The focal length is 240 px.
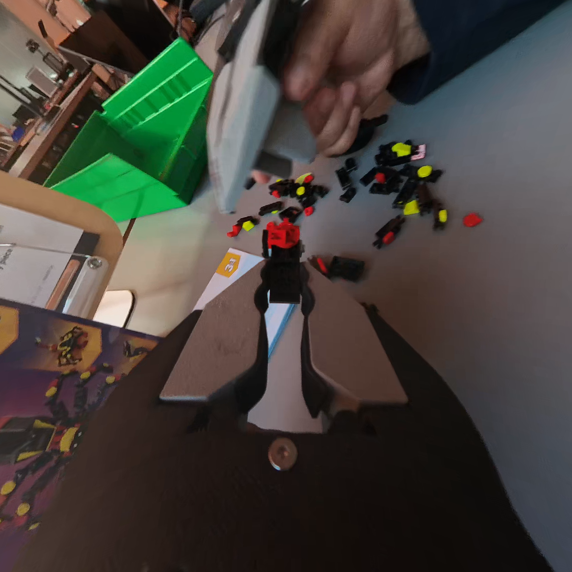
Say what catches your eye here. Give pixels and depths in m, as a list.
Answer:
- desk (495, 309): 0.127 m
- red-topped black assembly (283, 263): 0.132 m

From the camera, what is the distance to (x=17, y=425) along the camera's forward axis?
14.4 cm

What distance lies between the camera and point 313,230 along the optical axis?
211mm

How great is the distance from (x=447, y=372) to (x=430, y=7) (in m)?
0.24

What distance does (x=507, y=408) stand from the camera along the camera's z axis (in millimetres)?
110

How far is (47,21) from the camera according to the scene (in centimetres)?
428.4

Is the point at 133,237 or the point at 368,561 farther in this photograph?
the point at 133,237

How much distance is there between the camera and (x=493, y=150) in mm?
161

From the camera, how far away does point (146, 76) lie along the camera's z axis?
1.250ft

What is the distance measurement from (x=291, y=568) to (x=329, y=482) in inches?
0.51

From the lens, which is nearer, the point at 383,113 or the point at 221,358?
the point at 221,358

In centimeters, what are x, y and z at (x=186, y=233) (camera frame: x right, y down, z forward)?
(-13.1, -7.0, 31.6)

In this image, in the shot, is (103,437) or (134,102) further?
(134,102)

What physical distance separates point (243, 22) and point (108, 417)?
19.5 centimetres

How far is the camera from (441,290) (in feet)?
0.47

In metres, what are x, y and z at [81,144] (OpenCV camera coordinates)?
(-0.384, -0.265, 0.451)

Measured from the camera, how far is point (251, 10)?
0.414 feet

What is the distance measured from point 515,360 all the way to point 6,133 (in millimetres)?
6902
